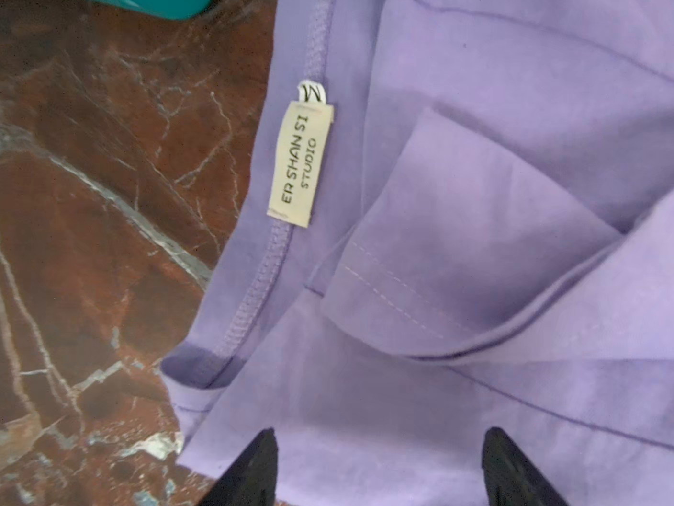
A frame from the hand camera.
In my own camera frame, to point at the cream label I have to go up.
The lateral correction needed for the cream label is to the left.
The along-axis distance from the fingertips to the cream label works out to 55 millimeters.
